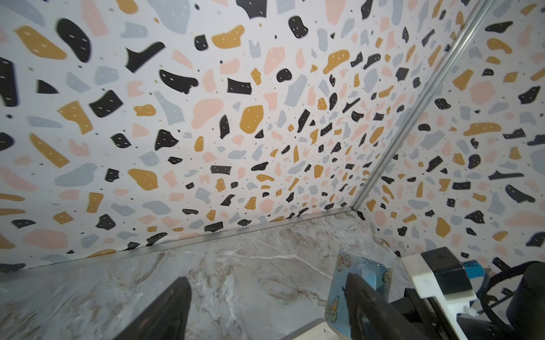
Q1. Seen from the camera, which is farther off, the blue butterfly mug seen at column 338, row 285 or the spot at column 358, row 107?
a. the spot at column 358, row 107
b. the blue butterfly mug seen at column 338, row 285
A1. a

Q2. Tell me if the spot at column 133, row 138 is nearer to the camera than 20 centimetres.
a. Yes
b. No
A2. b

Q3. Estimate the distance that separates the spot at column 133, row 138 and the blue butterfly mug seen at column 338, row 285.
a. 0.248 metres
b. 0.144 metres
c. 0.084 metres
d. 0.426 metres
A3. d

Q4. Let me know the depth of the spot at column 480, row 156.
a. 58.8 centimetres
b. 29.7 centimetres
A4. a

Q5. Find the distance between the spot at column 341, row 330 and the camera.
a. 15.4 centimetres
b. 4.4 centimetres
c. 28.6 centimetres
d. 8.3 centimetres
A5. c

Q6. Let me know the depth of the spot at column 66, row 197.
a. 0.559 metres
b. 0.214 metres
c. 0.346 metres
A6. c

